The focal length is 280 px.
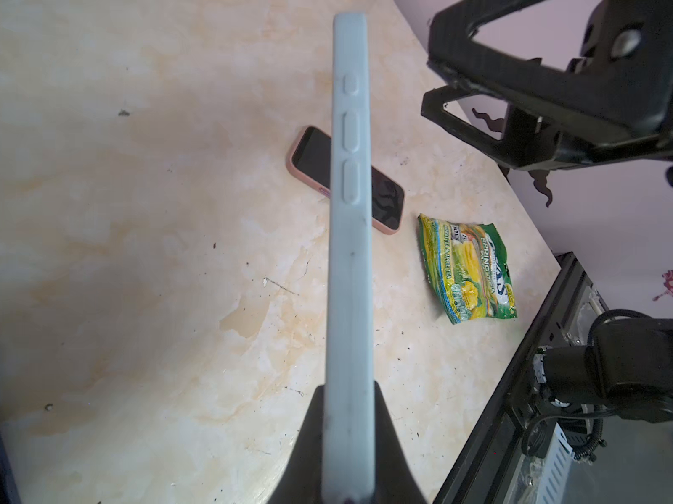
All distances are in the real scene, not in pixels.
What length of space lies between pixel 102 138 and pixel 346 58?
0.24m

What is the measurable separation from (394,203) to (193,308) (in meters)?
0.24

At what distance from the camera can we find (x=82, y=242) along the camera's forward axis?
0.656ft

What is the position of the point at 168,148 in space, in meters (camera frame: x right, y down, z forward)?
(-0.148, -0.086, 0.250)

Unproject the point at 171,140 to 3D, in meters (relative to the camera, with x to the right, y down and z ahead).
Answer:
(-0.147, -0.094, 0.253)

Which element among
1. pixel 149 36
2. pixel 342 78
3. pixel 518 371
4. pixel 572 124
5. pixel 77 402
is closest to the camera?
pixel 342 78

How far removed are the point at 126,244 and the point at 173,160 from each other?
0.262 feet

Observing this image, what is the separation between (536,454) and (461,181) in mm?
358

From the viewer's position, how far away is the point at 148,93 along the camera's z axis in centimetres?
25.7

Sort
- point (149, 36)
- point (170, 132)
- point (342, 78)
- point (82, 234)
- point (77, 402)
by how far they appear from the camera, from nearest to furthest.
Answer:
point (342, 78) → point (77, 402) → point (82, 234) → point (170, 132) → point (149, 36)

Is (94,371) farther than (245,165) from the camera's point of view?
No

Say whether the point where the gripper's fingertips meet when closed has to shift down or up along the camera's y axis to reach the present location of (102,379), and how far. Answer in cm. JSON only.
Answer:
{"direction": "down", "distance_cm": 2.7}

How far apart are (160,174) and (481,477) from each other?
406mm

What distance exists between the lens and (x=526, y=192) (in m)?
0.60

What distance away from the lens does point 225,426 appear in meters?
0.20

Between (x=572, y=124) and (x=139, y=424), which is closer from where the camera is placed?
(x=572, y=124)

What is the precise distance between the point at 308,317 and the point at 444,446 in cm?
18.3

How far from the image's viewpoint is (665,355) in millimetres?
274

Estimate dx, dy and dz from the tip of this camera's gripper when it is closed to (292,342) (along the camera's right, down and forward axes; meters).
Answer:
(-0.038, 0.025, 0.149)

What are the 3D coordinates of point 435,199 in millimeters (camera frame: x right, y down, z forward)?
(149, -74, 416)

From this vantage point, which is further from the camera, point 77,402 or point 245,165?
point 245,165

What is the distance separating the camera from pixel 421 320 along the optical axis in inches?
12.72

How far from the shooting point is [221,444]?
0.20 meters

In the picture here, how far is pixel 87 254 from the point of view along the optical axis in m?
0.20

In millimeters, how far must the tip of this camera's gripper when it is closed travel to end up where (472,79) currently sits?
122

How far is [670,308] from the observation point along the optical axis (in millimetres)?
504

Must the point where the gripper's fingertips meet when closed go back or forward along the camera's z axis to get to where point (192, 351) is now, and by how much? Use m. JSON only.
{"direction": "forward", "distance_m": 0.114}
